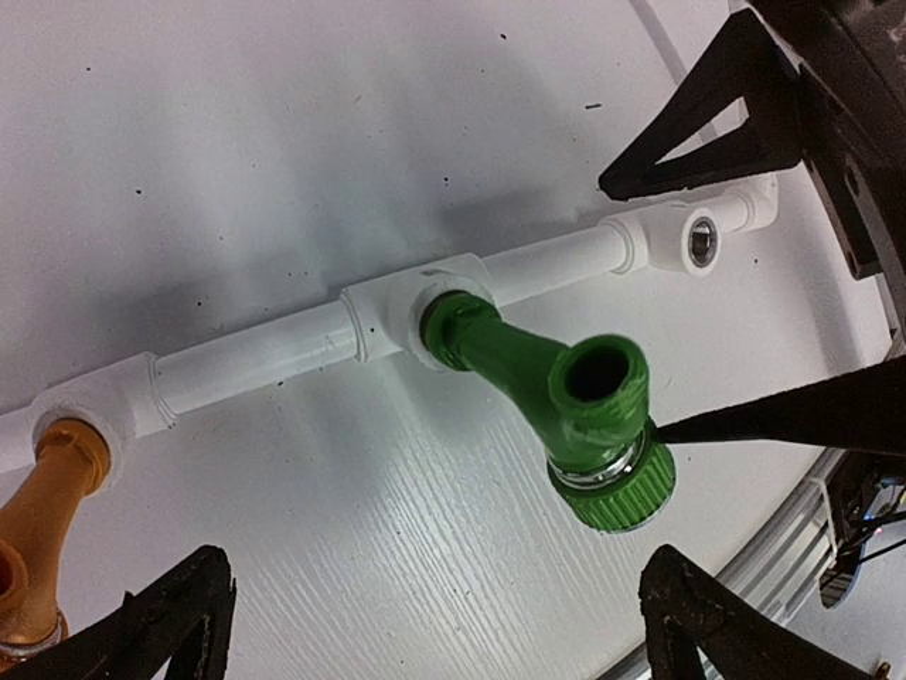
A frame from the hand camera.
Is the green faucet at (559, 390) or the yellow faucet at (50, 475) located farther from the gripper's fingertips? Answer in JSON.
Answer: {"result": "yellow faucet"}
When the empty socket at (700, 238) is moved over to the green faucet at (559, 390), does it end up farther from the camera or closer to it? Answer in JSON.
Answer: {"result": "closer"}
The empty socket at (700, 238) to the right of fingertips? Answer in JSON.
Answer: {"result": true}
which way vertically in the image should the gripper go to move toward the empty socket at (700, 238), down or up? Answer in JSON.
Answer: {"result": "up"}
